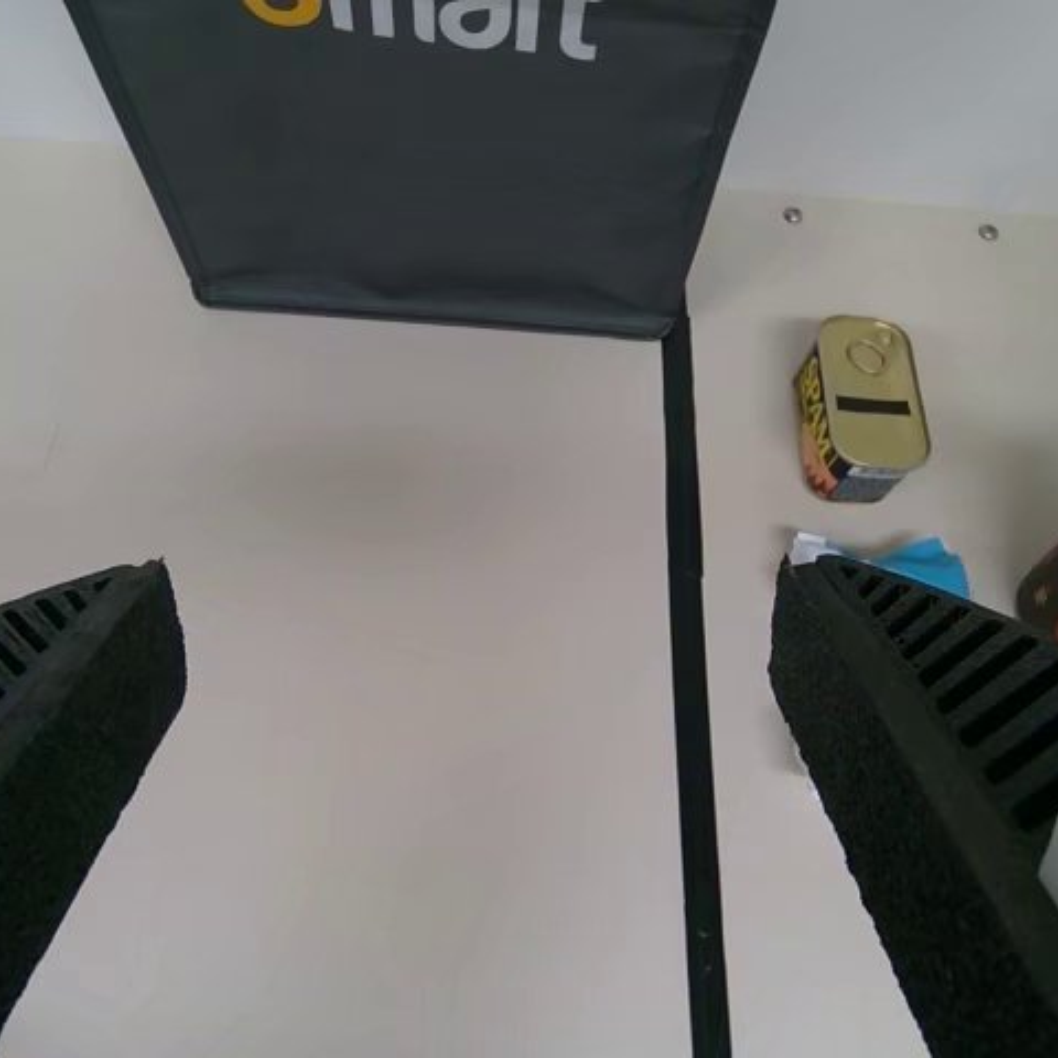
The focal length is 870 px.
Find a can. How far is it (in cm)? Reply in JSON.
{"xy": [858, 386], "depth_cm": 48.1}
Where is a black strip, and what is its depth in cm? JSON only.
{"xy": [682, 457], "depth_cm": 50.4}
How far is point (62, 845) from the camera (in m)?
0.084
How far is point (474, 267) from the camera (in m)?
0.493
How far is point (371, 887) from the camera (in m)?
0.397
